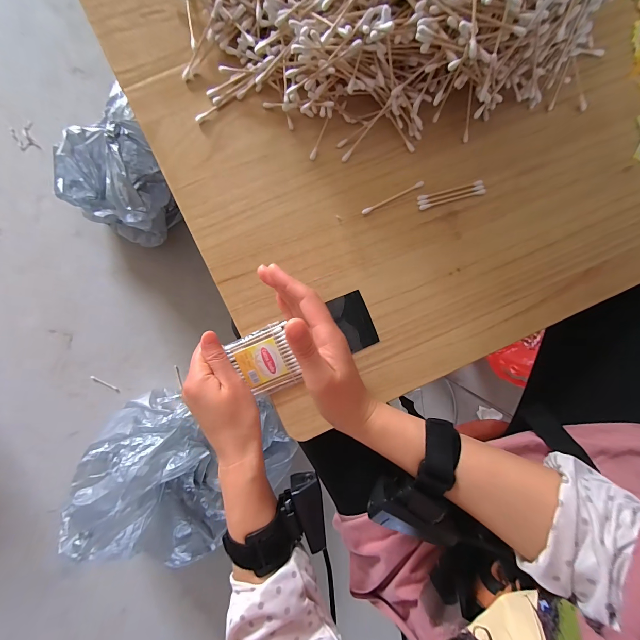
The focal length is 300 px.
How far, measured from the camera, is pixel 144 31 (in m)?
0.27

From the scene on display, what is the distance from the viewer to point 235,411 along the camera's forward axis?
274mm

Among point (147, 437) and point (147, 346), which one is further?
point (147, 346)

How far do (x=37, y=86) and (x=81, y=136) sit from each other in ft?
1.40

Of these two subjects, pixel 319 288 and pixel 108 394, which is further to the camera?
pixel 108 394

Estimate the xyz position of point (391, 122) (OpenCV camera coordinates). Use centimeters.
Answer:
(7.1, -19.4, 29.4)

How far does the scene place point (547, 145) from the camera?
0.31 meters

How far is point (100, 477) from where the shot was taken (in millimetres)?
569

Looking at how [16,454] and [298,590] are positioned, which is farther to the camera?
[16,454]

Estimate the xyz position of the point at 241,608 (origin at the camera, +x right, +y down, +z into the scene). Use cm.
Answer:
(-6.5, 23.8, 24.6)

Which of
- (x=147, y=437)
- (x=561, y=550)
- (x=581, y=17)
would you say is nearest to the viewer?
(x=561, y=550)

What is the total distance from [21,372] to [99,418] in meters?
0.22

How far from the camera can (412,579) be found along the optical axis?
313 millimetres

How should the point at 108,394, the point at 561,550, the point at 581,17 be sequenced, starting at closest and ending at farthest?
the point at 561,550 → the point at 581,17 → the point at 108,394

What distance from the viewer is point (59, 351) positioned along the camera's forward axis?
0.78m

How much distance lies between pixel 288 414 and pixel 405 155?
29.3cm

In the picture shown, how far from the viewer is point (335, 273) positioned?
30.9cm

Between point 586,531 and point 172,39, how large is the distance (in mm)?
520

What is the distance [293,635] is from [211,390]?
0.22 metres

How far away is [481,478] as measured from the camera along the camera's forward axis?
232 mm

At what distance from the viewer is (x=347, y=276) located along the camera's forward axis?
309 mm

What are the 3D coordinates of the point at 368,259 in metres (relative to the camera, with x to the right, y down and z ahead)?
(0.051, -0.063, 0.310)

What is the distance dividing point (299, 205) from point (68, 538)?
850 mm
